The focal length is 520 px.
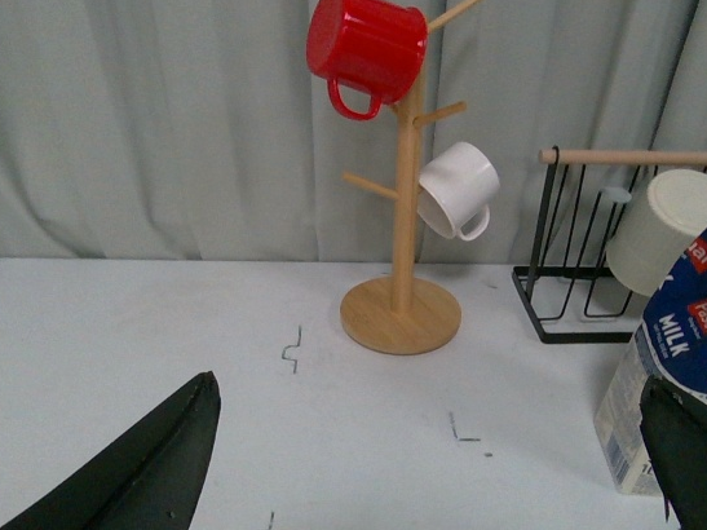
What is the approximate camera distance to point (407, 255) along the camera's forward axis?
1.629 ft

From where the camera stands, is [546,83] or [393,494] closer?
[393,494]

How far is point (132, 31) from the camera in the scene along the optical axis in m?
0.491

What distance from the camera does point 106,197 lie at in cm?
58.5

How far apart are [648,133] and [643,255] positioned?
16.9 centimetres

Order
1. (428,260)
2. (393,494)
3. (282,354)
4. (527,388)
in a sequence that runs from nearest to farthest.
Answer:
(393,494) < (527,388) < (282,354) < (428,260)

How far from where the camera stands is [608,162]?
0.475m

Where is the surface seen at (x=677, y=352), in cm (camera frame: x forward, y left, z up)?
(30.9, -20.1, -5.4)

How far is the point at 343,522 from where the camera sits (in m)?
0.350

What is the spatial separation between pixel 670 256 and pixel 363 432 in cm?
30.1

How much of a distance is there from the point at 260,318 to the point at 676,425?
0.490 metres

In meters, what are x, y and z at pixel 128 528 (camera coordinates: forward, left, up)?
(0.071, 0.031, -0.036)

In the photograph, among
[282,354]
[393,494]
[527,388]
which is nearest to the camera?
[393,494]

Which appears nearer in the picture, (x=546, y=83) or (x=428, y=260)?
(x=546, y=83)

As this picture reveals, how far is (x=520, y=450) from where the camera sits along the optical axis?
0.397m

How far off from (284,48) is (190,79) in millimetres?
96

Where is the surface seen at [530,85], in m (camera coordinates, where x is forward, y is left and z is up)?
(0.497, -0.173, 0.175)

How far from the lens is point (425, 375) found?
18.63 inches

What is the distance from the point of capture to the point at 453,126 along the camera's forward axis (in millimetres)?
521

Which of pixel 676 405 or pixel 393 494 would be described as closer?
pixel 676 405

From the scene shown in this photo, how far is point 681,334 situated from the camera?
1.048 ft

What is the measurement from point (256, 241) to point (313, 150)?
0.142 m

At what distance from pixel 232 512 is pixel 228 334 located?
0.205 metres
